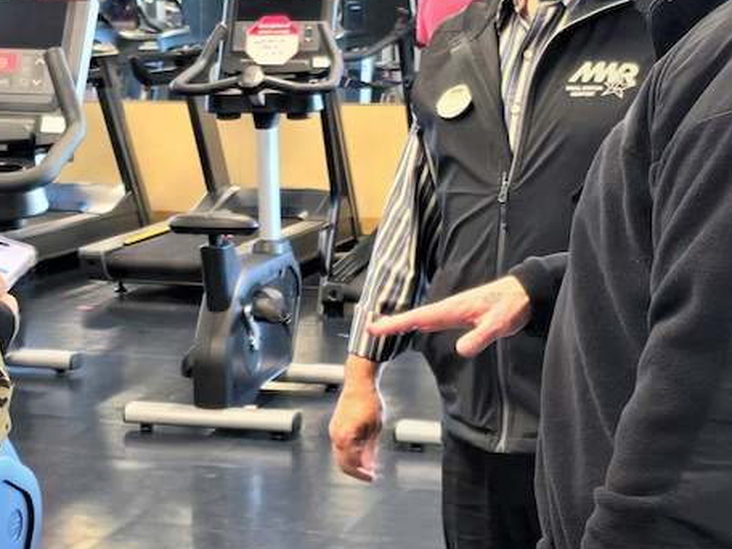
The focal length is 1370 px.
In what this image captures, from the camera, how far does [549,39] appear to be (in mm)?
2105

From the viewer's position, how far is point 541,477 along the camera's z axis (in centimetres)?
151

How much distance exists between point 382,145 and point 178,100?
1.24m

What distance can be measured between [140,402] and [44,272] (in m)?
2.68

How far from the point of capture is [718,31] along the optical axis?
1223 millimetres

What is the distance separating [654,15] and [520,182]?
28.9 inches

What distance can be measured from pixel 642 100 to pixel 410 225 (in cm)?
104

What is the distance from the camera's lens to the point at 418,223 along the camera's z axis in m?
2.34

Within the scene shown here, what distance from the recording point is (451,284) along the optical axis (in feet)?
7.25

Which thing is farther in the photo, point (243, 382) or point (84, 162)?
point (84, 162)

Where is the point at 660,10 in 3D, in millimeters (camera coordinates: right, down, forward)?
(286, -260, 1376)

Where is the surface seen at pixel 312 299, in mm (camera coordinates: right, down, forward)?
(-267, 121, 6772)

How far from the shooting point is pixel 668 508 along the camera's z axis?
46.7 inches

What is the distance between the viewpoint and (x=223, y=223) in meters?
4.82

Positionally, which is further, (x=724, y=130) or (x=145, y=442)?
(x=145, y=442)

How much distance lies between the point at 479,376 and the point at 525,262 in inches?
14.0

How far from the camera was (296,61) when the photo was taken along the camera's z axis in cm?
549

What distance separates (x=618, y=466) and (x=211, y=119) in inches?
240

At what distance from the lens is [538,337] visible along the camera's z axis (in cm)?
206

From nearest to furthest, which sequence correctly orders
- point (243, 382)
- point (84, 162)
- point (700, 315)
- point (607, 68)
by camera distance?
point (700, 315) → point (607, 68) → point (243, 382) → point (84, 162)

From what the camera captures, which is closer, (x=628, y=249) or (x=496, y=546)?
(x=628, y=249)

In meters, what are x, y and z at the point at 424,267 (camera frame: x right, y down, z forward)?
(0.10, -0.01, 2.34)

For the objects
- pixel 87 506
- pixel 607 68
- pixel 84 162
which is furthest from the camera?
pixel 84 162
